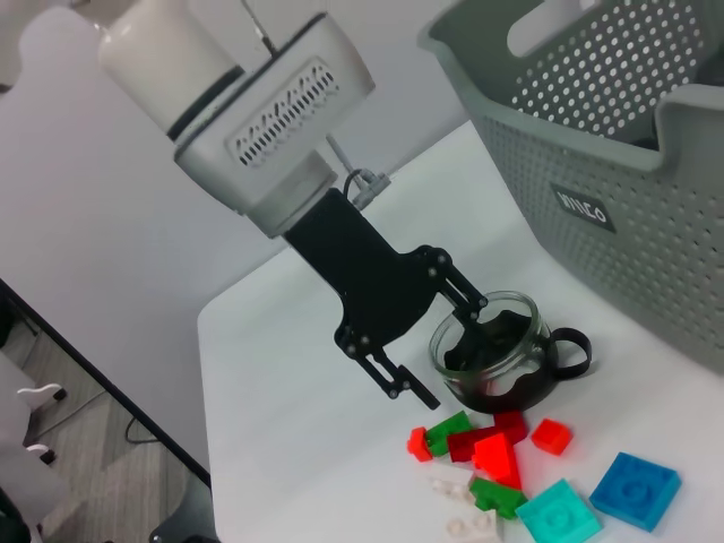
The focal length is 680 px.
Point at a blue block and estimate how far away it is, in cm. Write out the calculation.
Position in the image: (635, 492)
Opposite edges: (621, 519), (650, 463)
Size in pixels = √((650 − 621)² + (519 − 463)²) = 63 px
Actual size ≈ 3.2 cm
Distance = focal length × actual size ÷ size in pixels = 680 × 3.2 ÷ 63 = 34.5 cm
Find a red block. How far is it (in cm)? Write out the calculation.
Position in the image: (551, 436)
Opposite edges: (545, 451), (558, 423)
Size in pixels = √((558 − 545)² + (451 − 423)²) = 31 px
Actual size ≈ 1.7 cm
Distance = focal length × actual size ÷ size in pixels = 680 × 1.7 ÷ 31 = 37.3 cm
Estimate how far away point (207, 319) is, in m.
0.79
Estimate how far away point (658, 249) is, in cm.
32.4
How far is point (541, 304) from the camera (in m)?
0.50
